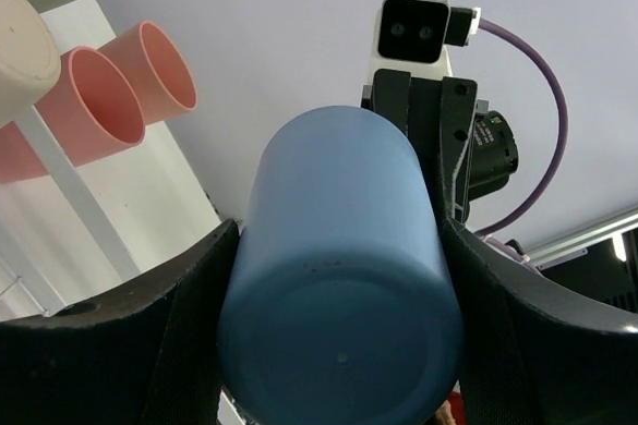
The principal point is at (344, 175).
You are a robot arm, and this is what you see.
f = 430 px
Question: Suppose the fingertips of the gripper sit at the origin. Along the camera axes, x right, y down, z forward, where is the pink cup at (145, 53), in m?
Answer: (-0.159, -0.117, 0.195)

